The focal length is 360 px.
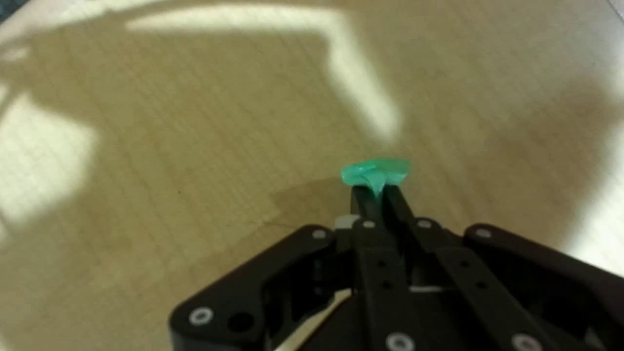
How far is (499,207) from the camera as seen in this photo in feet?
0.644

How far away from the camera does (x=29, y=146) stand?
0.641 feet

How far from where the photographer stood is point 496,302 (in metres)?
0.082

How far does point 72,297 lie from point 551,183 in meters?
0.273

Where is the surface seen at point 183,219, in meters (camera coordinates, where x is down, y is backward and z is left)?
(0.024, -0.198, 0.072)

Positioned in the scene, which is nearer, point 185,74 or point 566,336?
point 566,336

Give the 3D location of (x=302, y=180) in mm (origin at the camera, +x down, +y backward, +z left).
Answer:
(2, -196, 6)

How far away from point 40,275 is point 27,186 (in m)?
0.050

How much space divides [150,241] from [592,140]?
24.8cm

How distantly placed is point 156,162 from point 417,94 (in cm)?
14.7

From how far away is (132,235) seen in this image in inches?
7.82

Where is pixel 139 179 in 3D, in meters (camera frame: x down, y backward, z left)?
(0.002, -0.197, 0.096)

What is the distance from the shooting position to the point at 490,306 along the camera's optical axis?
8.1 cm

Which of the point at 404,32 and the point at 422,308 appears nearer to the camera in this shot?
the point at 422,308

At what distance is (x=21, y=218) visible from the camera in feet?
0.650

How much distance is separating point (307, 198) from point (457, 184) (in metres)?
0.083

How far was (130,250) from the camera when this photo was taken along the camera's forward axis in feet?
0.653

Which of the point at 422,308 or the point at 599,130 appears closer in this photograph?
the point at 422,308

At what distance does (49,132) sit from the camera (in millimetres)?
195

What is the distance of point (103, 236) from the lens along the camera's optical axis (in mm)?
199

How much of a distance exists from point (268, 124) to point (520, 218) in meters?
0.148
